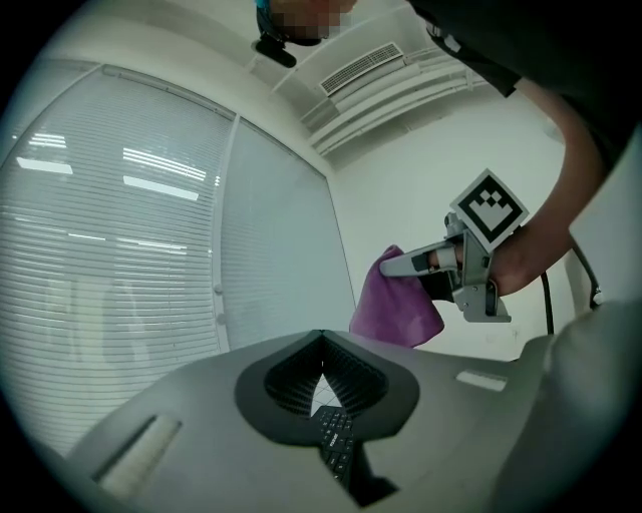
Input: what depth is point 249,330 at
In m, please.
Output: 0.536
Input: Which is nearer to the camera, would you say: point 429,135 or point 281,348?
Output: point 281,348
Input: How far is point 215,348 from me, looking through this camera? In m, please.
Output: 0.414
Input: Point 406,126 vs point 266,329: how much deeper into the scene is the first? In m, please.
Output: 0.673
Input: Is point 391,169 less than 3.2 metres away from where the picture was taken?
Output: yep
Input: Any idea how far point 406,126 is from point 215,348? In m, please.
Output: 2.401
